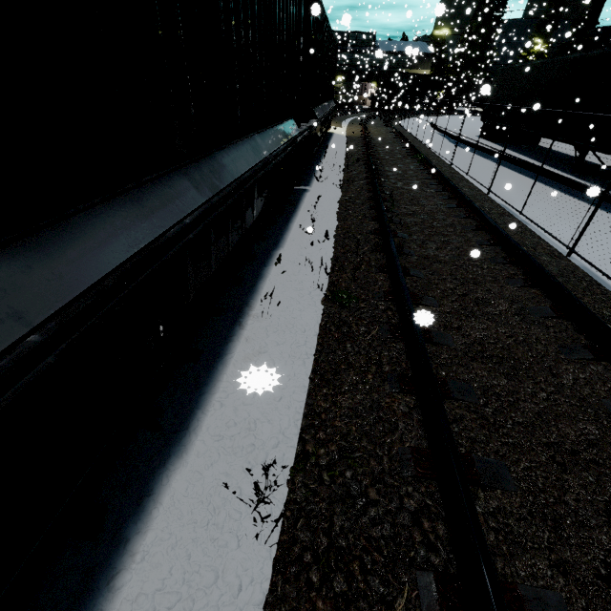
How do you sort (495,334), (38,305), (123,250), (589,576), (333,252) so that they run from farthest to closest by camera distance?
(333,252) → (495,334) → (589,576) → (123,250) → (38,305)

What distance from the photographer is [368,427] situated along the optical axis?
2.46m

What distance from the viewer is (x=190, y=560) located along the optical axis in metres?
1.74

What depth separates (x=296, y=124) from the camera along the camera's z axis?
594 cm

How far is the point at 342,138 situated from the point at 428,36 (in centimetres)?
8122

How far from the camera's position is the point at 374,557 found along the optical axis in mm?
1778

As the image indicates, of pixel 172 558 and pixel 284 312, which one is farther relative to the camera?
pixel 284 312

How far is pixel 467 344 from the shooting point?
3.32 meters

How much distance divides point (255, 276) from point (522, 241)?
5.16 metres

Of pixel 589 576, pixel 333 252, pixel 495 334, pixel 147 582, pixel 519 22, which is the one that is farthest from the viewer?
pixel 519 22

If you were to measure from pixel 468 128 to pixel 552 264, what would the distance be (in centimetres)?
2595

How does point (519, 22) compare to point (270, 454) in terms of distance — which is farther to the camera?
point (519, 22)

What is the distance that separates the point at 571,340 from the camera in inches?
135

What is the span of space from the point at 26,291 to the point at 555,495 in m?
3.18

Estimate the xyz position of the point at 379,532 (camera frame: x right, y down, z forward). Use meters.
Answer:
(0.45, 1.39, 1.88)

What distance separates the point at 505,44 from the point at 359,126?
56618 millimetres

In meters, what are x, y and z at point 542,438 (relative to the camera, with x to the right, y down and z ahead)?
(1.89, 1.06, 2.44)

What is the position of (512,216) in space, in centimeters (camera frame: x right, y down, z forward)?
(493, -213, 729)

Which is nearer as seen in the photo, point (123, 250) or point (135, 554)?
point (123, 250)

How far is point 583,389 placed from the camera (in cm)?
286

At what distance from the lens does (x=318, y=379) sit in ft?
9.62

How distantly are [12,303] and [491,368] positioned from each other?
354 cm

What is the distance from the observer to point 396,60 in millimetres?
51188
